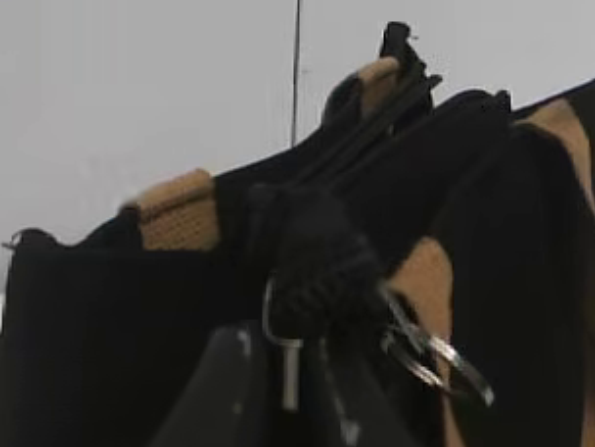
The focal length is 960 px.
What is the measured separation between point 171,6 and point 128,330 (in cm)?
38.0

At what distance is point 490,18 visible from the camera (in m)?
0.73

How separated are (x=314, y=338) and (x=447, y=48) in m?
0.63

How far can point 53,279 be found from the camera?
0.718 ft

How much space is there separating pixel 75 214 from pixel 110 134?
0.06 meters

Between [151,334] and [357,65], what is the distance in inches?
18.77

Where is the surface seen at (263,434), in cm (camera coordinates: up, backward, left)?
(-2.1, -9.7, 0.3)

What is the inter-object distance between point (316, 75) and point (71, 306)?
457mm

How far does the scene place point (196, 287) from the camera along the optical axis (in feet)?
0.73

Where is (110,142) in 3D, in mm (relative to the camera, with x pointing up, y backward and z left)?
(50, -584, 115)

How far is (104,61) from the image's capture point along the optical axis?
55.7cm

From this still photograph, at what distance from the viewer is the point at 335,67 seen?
0.66m

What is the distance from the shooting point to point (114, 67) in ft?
1.85

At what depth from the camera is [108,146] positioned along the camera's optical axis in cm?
58.4

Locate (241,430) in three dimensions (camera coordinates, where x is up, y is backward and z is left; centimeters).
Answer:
(-1.9, -9.3, 0.5)

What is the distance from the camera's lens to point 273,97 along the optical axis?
643 millimetres

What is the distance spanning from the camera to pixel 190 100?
1.985ft
